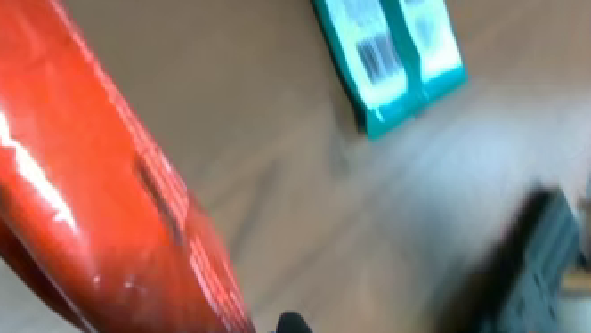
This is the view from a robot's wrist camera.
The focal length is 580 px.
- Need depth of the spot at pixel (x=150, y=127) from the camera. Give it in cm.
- The depth of the spot at pixel (x=150, y=127) is 29.9 cm.
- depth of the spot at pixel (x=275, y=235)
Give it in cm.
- In this image, the depth of the spot at pixel (x=275, y=235) is roughly 35.3 cm.
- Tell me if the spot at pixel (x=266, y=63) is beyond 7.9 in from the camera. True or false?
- true
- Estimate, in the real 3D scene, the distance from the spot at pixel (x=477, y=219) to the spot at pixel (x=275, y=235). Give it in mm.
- In the real scene, the spot at pixel (x=477, y=219) and the spot at pixel (x=275, y=235) are separated by 229 mm, point to point.
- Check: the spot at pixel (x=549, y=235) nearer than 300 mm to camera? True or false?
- false
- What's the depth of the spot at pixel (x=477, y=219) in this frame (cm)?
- The spot at pixel (x=477, y=219) lies at roughly 51.2 cm from the camera.
